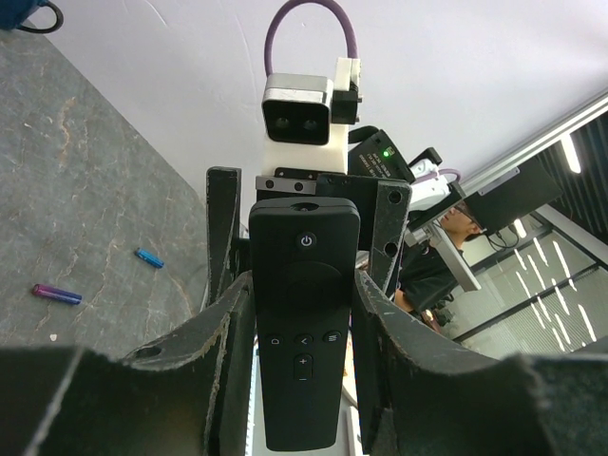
[request] Can you measure point (354, 288) to point (484, 248)? Report lengths in mm.
[reply] 4759 mm.
[request] delta depth point (484, 248) vs point (440, 251)? Report lengths in mm.
[reply] 3274 mm.
[request] Please give distance of point (440, 251) from point (361, 242). Report lengths in mm.
[reply] 966 mm.
[request] How far off is point (278, 155) from whoever took this picture? Report lengths in mm.
[reply] 257 mm.
[request] Could you estimate how far point (120, 146) is from the camera? Report lengths in mm.
[reply] 620 mm.
